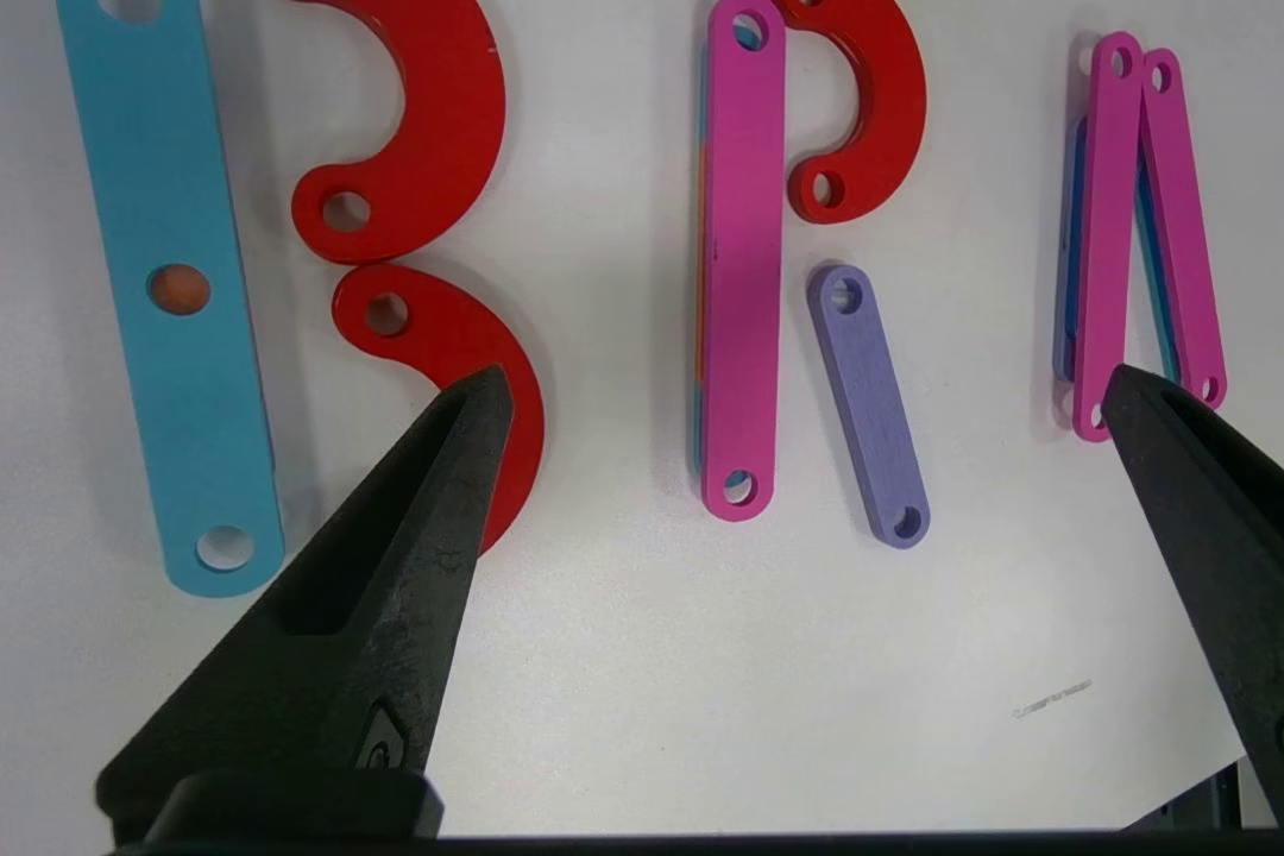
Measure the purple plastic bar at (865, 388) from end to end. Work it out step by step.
Real size ≈ 8.7 cm
Edge pixels: (832, 265), (908, 547)
Apparent size = √((908 - 832)² + (547 - 265)²) = 292 px
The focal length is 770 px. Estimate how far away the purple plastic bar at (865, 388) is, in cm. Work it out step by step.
Depth = focal length × real size / apparent size = 770 × 8.7 / 292 = 22.9 cm
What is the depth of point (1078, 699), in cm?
28.7
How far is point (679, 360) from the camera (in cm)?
20.0
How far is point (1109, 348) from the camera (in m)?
0.256
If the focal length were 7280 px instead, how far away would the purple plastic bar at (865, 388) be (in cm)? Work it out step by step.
Depth = focal length × real size / apparent size = 7280 × 8.7 / 292 = 216.9 cm
